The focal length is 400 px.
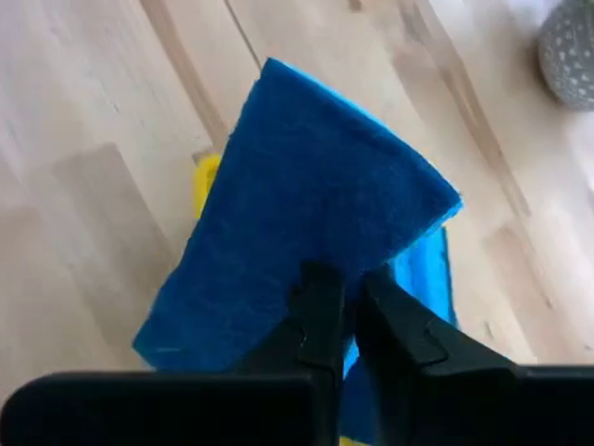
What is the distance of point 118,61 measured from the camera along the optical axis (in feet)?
0.683

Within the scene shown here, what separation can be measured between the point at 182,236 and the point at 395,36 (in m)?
0.192

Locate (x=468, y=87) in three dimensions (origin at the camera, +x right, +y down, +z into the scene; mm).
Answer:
(124, -98, 285)

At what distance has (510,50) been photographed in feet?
0.998

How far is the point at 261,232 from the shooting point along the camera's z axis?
0.107m

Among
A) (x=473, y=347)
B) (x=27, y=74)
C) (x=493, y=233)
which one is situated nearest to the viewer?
(x=473, y=347)

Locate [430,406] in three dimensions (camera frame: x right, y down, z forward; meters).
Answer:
(0.018, 0.025, 0.054)

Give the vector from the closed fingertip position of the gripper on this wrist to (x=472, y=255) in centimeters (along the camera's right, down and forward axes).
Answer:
(10.2, 0.4, 15.8)

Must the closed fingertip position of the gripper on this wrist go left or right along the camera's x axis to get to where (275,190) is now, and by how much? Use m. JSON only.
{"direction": "left", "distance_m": 0.022}

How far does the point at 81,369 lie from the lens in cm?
18.6

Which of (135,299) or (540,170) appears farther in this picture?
(540,170)

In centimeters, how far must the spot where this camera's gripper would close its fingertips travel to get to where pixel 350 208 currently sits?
2.5

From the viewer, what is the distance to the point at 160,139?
21.0 centimetres

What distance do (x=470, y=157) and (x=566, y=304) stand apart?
134 millimetres

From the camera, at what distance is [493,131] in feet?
0.944

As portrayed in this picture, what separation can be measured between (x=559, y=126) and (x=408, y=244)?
0.300 metres

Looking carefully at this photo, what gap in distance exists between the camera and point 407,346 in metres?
0.064

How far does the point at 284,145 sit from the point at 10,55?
0.170 m

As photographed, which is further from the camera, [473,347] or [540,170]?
[540,170]

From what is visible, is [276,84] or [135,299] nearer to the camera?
[276,84]

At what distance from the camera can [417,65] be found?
0.893 ft

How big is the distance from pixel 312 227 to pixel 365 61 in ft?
0.633

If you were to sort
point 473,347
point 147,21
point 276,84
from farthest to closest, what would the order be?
point 147,21 → point 276,84 → point 473,347

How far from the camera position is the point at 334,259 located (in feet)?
0.329

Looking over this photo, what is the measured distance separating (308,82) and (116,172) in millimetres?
138

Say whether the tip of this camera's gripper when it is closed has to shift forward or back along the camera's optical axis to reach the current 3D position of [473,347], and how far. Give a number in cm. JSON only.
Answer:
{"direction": "back", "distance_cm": 4.6}

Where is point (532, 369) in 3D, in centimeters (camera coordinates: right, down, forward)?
(2.1, 1.3, 3.5)
